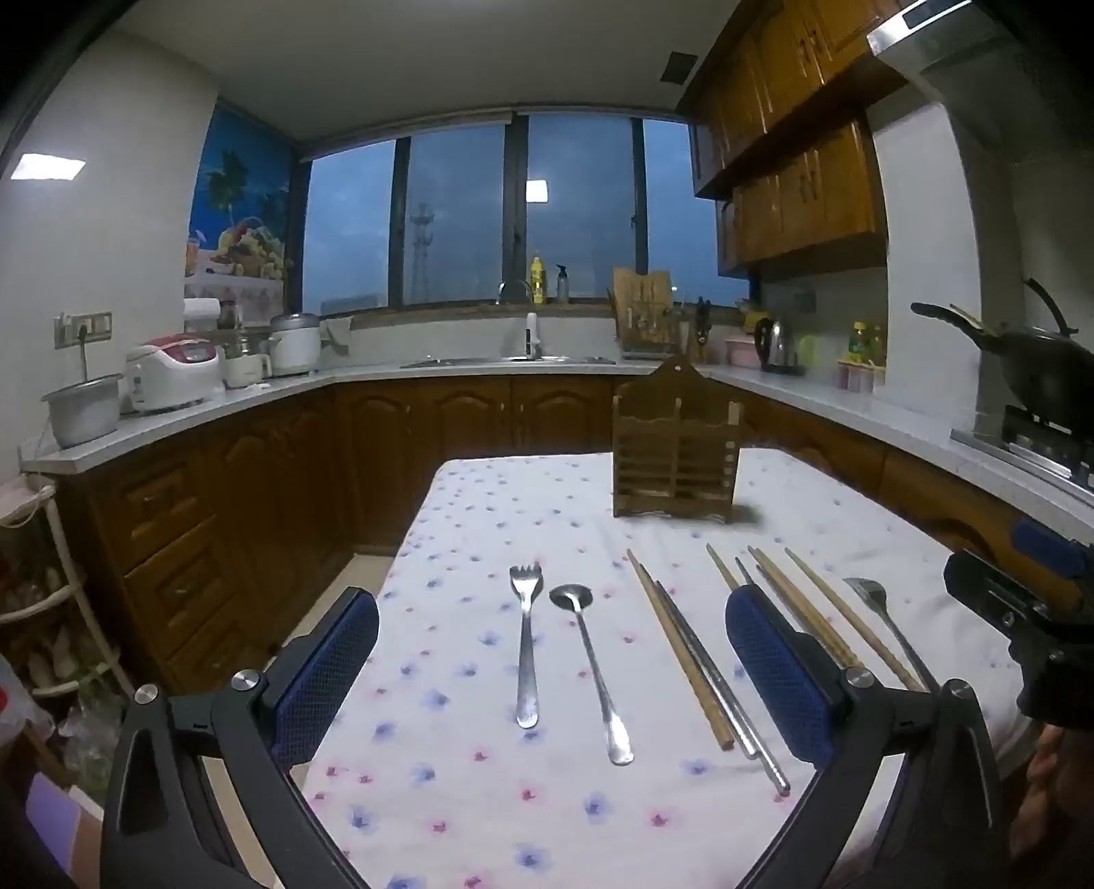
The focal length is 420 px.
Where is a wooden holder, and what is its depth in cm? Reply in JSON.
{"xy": [674, 421], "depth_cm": 44.1}
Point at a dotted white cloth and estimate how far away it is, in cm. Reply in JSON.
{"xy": [427, 782], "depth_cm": 16.4}
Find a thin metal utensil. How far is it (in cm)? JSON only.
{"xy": [872, 591], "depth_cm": 29.4}
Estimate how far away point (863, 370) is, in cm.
95.5
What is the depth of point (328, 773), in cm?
15.8
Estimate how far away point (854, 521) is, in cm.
43.2
